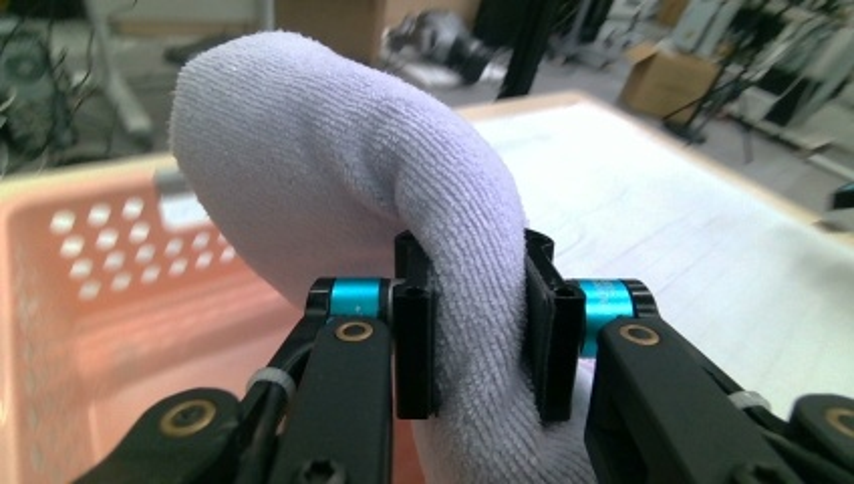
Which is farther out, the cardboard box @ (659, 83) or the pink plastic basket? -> cardboard box
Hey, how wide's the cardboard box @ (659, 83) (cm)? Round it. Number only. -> 43
